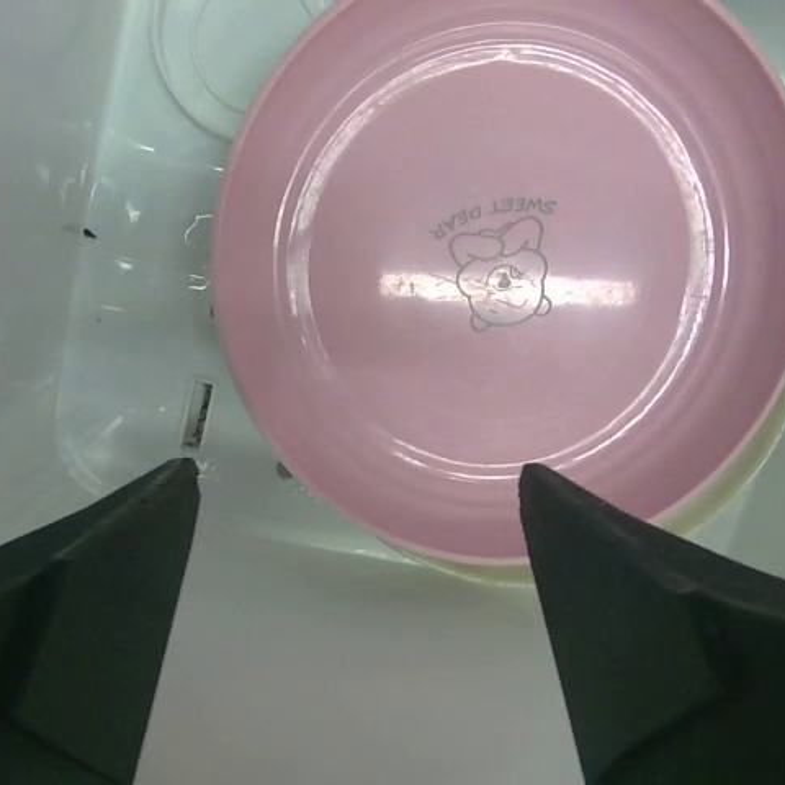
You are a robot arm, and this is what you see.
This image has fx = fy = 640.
[INFO] the pink plate at x=515, y=224 horizontal side vs hand: right
[INFO] remaining stroke from the fingertips to the pink plate at x=515, y=224: 11.0 centimetres
